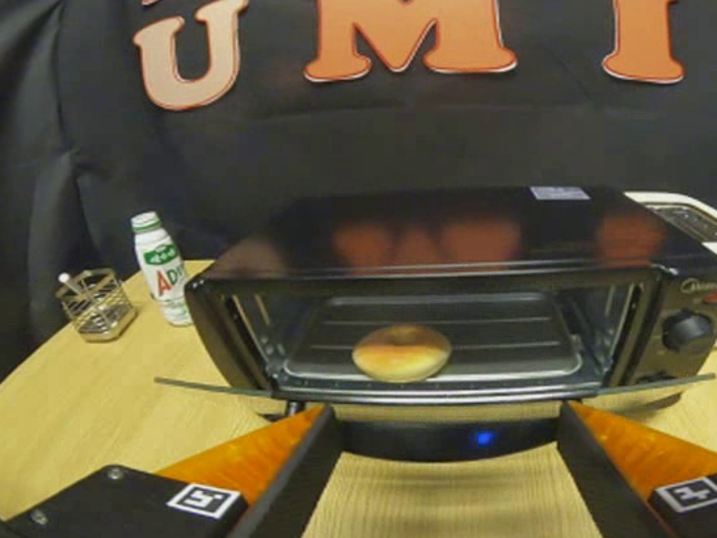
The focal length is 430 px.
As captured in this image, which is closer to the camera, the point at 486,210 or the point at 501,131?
the point at 486,210

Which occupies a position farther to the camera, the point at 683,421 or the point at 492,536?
the point at 683,421

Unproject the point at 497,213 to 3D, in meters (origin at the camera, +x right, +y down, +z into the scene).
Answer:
(0.118, -0.056, 0.352)

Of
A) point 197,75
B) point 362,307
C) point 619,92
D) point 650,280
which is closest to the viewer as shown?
point 650,280

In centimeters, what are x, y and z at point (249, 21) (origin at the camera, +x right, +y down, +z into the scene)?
(-27.0, -60.2, 76.1)

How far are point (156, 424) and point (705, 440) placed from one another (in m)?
0.526

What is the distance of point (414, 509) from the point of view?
10.24 inches

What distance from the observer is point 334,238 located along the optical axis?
33.5 cm

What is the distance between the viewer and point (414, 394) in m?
0.300

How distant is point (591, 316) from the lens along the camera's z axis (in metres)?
0.307

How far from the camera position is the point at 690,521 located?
0.050m

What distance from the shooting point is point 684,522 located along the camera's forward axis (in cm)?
5.0

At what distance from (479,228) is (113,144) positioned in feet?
3.589

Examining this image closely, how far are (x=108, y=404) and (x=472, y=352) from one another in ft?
1.406

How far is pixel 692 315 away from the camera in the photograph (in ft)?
0.675

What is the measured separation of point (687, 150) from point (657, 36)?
281 millimetres

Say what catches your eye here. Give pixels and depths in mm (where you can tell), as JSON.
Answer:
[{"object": "round golden bun", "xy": [403, 353], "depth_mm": 315}, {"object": "white appliance", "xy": [712, 236]}, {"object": "control knob", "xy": [686, 331], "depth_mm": 206}, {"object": "green label", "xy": [160, 269], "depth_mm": 577}, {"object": "small wire holder", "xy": [97, 303]}, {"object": "black toaster oven", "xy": [462, 303]}]

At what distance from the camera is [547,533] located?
213 mm
